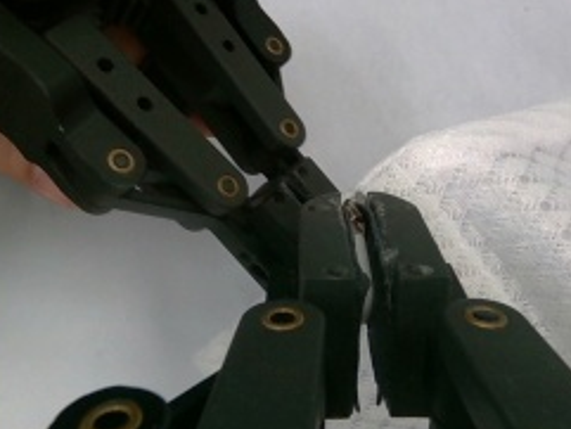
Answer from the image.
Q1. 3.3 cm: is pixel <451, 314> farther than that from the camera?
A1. yes

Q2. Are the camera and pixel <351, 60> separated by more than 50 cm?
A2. no

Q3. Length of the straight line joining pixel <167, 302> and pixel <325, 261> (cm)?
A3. about 12.1 cm

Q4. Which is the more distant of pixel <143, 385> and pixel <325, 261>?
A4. pixel <143, 385>

